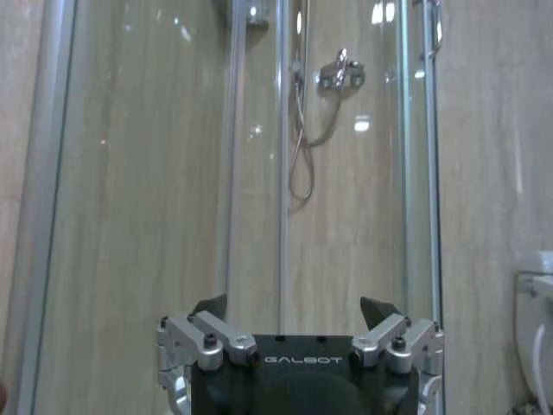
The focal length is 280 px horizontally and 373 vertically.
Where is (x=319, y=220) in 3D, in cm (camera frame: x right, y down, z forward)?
(18.3, 3.4, 131.7)

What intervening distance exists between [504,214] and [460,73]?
1.649 feet

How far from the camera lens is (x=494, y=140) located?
1.21m

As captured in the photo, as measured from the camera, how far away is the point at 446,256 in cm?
116.5

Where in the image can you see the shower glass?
(139,217)

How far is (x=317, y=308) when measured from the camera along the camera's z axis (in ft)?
4.16

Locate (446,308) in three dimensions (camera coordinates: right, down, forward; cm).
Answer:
(67.5, 29.8, 113.4)

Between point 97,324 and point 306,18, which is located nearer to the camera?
point 97,324

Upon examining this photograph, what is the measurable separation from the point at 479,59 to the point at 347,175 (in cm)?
69.9

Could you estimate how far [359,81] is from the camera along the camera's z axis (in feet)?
4.45

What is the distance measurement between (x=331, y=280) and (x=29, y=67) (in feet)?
3.66

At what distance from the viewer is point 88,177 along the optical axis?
498 mm

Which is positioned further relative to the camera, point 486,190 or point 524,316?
point 486,190

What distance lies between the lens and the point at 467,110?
1.25 meters

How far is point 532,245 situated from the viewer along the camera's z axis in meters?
1.15

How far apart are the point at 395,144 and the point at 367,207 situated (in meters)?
0.25

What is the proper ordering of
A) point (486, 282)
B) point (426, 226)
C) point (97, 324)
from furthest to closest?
1. point (486, 282)
2. point (426, 226)
3. point (97, 324)

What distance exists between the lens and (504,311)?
3.746ft
